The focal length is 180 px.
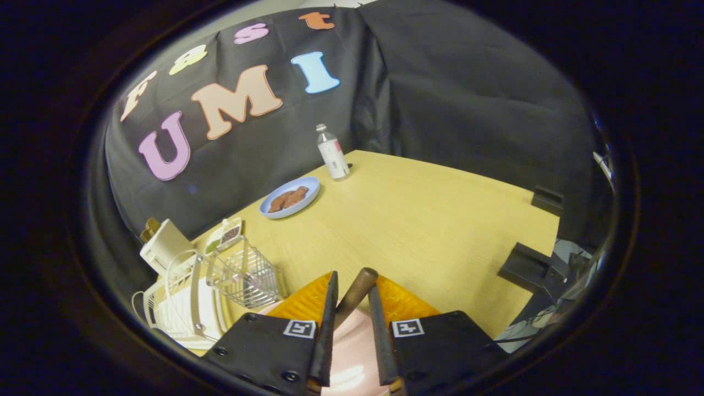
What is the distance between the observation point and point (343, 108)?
76.4 cm

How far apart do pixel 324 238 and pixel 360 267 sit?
0.114 metres

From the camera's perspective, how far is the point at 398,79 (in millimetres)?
751

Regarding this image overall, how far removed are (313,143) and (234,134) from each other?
381 millimetres

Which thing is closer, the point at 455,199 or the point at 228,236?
the point at 455,199

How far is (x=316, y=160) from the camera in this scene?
0.825 meters

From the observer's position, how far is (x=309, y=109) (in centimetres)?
71.4

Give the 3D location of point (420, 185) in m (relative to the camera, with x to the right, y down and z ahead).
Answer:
(0.148, -0.055, 0.402)

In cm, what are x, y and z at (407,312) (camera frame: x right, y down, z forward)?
(2.8, 6.9, 8.2)

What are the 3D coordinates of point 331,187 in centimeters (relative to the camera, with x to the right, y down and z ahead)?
(-7.7, -6.2, 54.2)

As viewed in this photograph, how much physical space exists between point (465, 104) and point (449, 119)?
0.453 ft

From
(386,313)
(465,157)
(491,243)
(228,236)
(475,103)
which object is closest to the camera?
(386,313)

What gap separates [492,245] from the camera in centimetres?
19.4

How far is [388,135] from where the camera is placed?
3.025ft

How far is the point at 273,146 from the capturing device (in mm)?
714

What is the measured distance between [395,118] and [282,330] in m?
1.108

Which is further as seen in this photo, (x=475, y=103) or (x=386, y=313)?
(x=475, y=103)

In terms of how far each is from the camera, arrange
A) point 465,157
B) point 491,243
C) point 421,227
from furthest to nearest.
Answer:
point 465,157 → point 421,227 → point 491,243

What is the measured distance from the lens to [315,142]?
2.586 feet

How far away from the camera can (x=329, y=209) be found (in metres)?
0.433

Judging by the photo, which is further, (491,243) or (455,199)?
(455,199)

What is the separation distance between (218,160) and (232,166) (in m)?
0.080

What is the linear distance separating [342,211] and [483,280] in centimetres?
32.0
